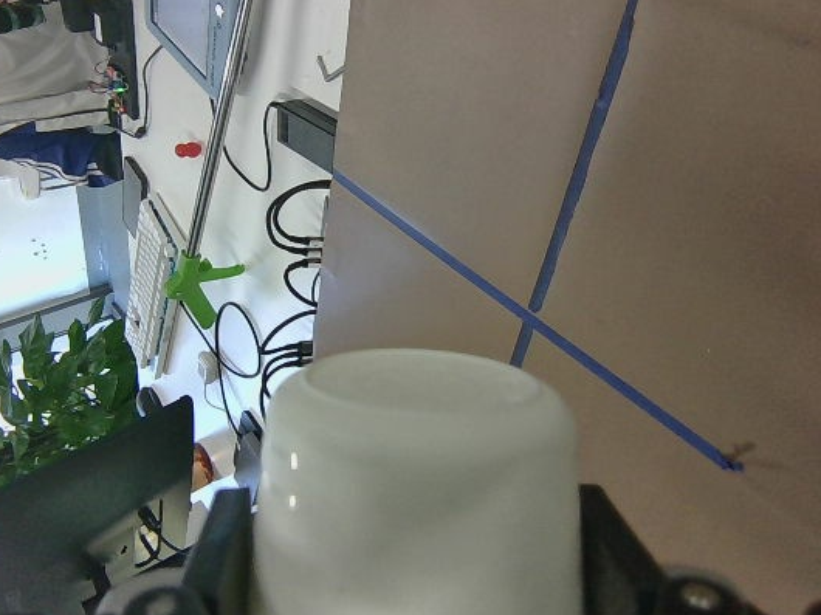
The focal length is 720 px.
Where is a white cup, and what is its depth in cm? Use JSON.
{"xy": [420, 508], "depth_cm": 11.0}
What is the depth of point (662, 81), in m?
0.394
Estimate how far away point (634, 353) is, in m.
0.460
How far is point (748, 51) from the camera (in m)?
0.355
